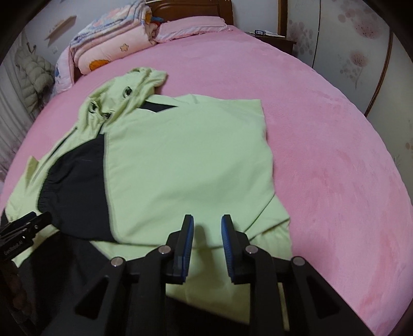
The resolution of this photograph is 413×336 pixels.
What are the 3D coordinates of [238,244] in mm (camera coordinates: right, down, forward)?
(18, 38, 83)

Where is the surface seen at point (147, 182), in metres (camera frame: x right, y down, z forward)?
(-0.070, 0.006, 0.175)

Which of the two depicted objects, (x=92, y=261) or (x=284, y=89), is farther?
(x=284, y=89)

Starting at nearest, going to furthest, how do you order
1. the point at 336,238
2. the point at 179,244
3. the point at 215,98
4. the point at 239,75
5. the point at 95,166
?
the point at 179,244
the point at 336,238
the point at 95,166
the point at 215,98
the point at 239,75

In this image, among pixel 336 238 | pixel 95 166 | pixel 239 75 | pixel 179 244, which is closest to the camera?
pixel 179 244

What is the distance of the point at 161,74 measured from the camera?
33.7cm

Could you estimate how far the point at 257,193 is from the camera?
0.136 meters

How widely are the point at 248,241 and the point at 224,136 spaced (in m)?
0.132

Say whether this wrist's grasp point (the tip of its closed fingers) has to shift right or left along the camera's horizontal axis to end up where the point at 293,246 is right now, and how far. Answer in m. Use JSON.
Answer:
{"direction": "right", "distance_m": 0.077}

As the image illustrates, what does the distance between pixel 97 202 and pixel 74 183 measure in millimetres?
81

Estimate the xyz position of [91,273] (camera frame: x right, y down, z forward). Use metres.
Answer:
(-0.124, 0.104, 0.111)

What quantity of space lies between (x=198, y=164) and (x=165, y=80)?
1.039ft

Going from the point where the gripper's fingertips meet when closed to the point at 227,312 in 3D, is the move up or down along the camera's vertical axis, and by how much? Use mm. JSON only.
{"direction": "down", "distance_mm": 69}

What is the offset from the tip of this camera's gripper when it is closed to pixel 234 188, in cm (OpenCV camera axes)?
(2.4, -2.6, 1.4)

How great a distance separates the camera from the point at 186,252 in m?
0.079

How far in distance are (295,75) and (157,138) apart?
0.394 m

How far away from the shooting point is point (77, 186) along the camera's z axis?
0.184 metres

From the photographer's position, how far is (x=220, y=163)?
16.1cm

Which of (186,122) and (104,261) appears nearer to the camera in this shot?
(104,261)

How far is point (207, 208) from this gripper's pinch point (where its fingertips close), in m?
0.014

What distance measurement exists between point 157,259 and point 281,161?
162mm

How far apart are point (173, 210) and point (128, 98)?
0.267 metres

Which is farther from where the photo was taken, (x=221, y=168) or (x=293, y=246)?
(x=221, y=168)

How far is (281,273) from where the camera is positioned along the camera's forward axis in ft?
0.202

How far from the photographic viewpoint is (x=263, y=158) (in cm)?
15.1

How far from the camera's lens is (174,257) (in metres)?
0.073

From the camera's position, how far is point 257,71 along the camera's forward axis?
32.8 centimetres
